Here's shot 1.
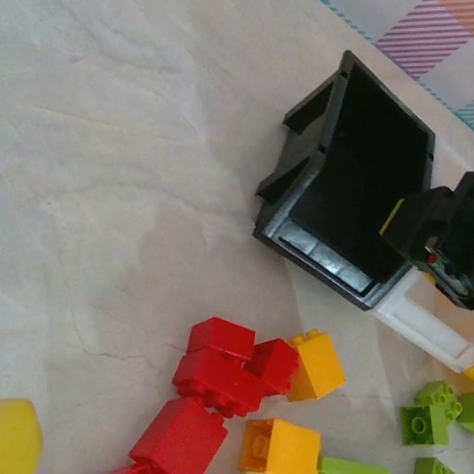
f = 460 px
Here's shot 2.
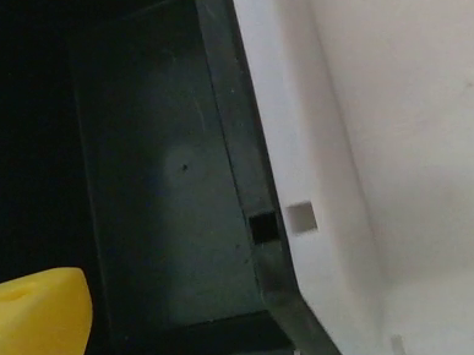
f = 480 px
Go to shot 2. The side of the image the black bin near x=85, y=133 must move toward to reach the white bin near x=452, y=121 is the right.
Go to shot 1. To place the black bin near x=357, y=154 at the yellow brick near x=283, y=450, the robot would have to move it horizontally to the left in the image.
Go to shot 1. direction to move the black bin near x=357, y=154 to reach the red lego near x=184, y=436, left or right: left
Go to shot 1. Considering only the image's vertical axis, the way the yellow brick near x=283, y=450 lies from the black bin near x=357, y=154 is down.
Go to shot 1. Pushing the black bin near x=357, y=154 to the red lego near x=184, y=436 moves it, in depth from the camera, closer
